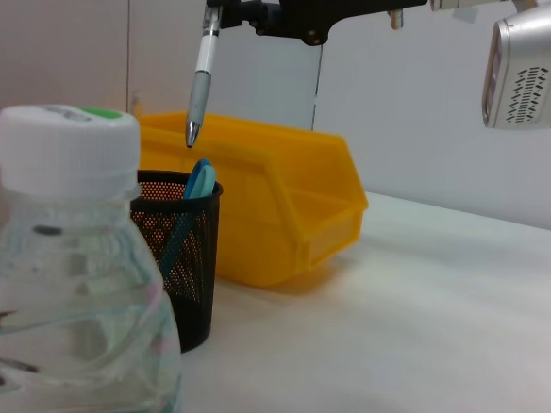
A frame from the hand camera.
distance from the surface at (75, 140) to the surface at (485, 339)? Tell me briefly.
Straight line: 39.0 centimeters.
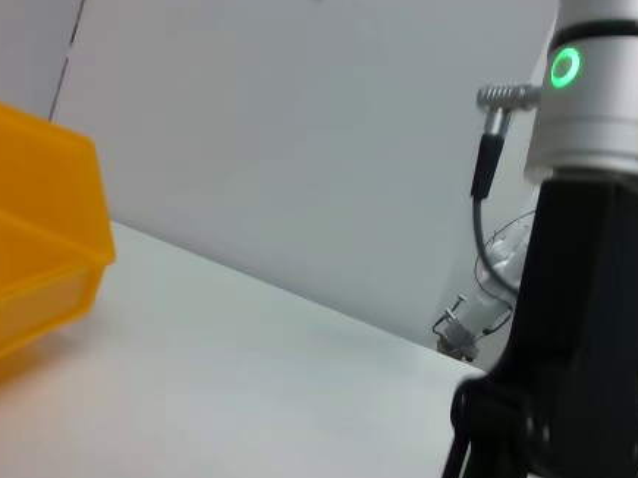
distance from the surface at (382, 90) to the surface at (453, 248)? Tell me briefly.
Straight line: 15.5 centimeters.
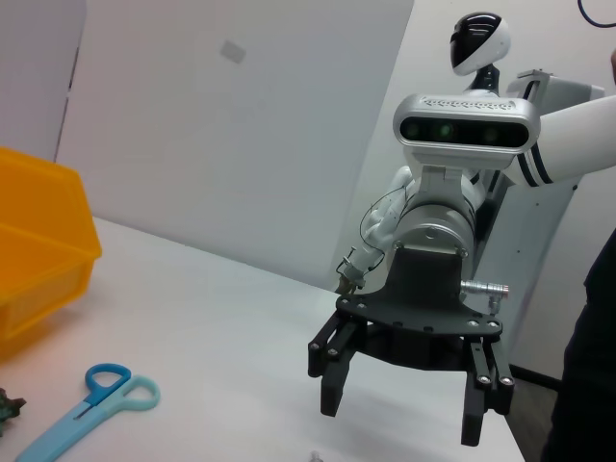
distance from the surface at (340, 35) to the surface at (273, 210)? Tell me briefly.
Straight line: 24.3 centimeters.
